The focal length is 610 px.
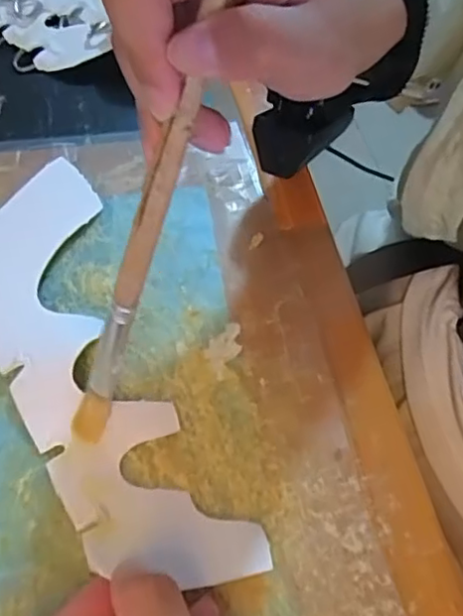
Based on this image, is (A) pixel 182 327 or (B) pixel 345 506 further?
(A) pixel 182 327

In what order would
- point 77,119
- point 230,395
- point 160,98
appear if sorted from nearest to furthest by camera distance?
point 160,98 < point 230,395 < point 77,119

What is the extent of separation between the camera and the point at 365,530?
0.847ft

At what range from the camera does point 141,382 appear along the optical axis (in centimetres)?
27.7

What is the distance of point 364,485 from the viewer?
26.7 centimetres

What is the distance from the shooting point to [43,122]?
35.6 centimetres

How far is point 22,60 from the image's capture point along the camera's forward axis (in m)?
0.378

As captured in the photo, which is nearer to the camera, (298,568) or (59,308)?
(298,568)

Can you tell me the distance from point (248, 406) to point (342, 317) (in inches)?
2.58

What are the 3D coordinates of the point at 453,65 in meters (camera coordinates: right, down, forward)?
(0.120, -0.132, 0.315)

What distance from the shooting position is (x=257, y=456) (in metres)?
0.267

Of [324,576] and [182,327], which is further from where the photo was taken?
[182,327]

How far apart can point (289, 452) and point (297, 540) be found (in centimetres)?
3.3

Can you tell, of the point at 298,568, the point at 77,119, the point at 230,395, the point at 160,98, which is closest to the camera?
the point at 160,98

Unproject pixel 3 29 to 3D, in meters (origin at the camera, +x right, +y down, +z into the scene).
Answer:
(-0.155, -0.190, 0.388)

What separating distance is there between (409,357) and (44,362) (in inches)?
8.99

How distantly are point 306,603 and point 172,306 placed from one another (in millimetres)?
134

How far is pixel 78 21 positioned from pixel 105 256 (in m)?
0.188

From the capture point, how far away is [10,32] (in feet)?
1.263

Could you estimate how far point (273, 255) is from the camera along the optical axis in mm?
321

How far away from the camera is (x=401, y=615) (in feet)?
0.804

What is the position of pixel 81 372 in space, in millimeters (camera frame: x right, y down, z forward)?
(-64, 25, 268)

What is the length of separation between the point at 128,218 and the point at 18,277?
0.216 feet
